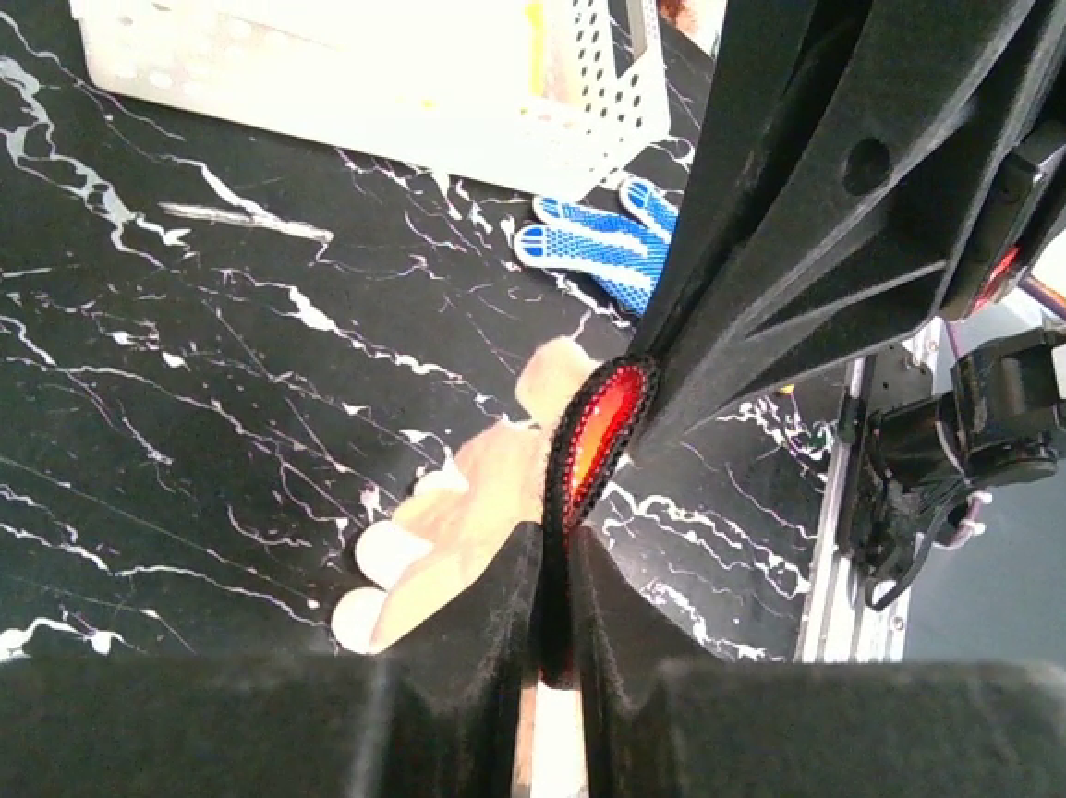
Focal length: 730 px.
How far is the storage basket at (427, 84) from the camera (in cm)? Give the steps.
Real size: about 26.9 cm
Edge pixels: (148, 100), (666, 100)
Size in the image = 666 - 148 = 518 px
Depth = focal length * real size / size in the image = 730 * 26.9 / 518 = 37.9 cm
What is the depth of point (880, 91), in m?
0.11
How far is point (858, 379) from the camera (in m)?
0.57
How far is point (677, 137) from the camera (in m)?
0.54
